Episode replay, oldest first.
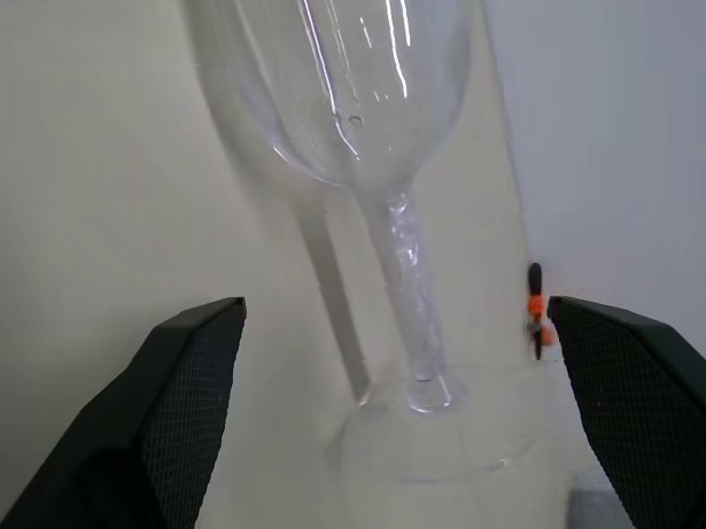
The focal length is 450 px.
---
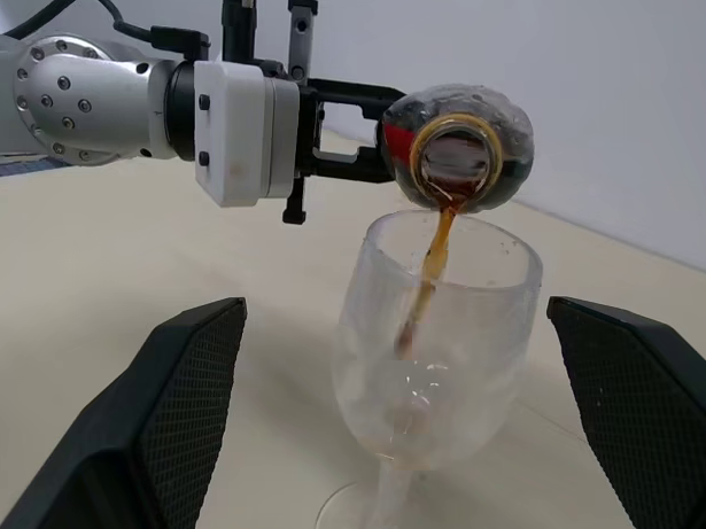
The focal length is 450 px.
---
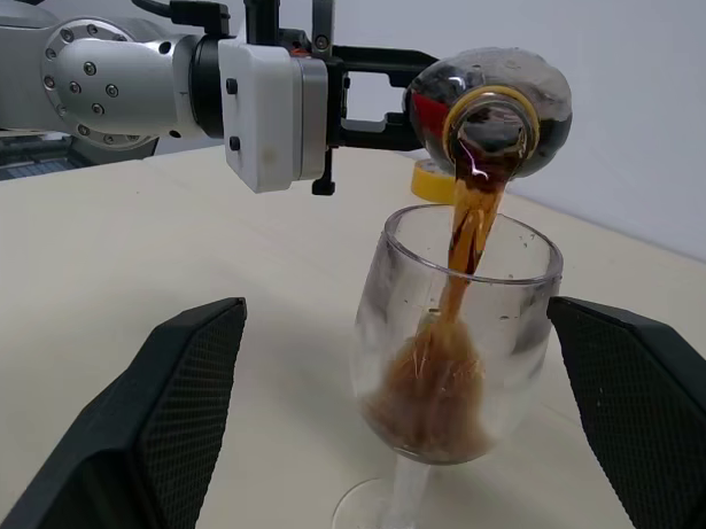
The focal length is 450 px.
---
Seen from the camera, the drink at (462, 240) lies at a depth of 15.9 centimetres.
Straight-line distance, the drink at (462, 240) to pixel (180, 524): 12.2 centimetres.
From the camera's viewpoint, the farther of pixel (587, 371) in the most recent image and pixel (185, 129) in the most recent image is pixel (185, 129) in the most recent image.
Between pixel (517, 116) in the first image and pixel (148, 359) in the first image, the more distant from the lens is pixel (517, 116) in the first image.
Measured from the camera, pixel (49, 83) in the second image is 19.3 centimetres away.
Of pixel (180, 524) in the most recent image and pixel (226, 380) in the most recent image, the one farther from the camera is pixel (226, 380) in the most recent image.
